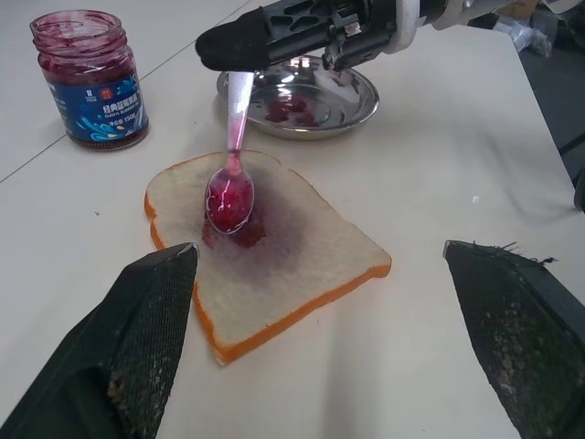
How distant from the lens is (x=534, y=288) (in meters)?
0.07

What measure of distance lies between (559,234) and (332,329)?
18.3 cm

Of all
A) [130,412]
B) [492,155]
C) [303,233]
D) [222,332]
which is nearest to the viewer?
[130,412]

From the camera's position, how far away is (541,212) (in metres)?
0.26

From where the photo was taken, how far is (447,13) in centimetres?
19.9

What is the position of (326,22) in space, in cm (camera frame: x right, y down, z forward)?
(1.7, -10.3, 18.3)

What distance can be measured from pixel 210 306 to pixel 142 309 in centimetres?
10.5

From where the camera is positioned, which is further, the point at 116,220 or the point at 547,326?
the point at 116,220

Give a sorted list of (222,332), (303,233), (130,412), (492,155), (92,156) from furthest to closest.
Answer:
(492,155) → (92,156) → (303,233) → (222,332) → (130,412)

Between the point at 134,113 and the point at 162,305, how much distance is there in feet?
0.73

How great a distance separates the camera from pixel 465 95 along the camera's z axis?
0.38 meters

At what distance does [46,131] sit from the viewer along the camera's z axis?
27.1 centimetres

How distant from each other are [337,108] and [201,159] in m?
0.14

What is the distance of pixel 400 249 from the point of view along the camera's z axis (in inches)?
8.65

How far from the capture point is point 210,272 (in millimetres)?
184

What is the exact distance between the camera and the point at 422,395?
0.522 ft

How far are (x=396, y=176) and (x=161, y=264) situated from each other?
225mm

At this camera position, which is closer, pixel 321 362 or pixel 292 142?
pixel 321 362

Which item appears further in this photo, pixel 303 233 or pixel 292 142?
pixel 292 142

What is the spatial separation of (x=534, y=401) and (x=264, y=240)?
0.496 ft

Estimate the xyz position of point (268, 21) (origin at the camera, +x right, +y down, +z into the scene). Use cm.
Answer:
(-1.2, -10.1, 17.8)

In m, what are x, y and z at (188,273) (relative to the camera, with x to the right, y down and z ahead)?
(-0.028, 0.013, 0.097)

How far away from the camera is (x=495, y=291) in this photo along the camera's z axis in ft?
0.26
